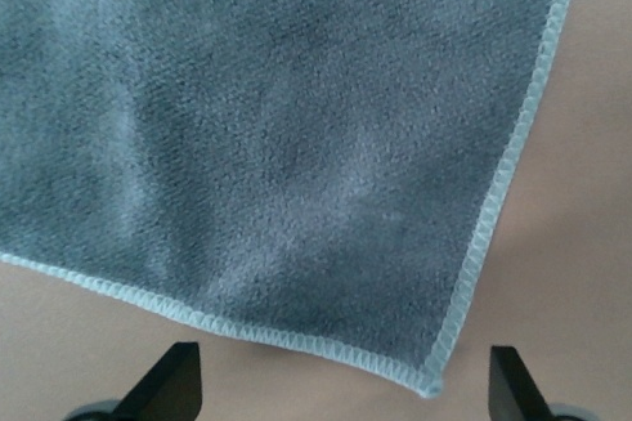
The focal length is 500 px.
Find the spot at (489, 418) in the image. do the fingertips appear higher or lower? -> In the image, the fingertips appear higher than the spot at (489, 418).
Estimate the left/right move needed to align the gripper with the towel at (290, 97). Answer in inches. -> For the towel at (290, 97): 0.7 inches left.
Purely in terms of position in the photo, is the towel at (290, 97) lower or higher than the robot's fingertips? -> In the photo, the towel at (290, 97) appears higher than the robot's fingertips.
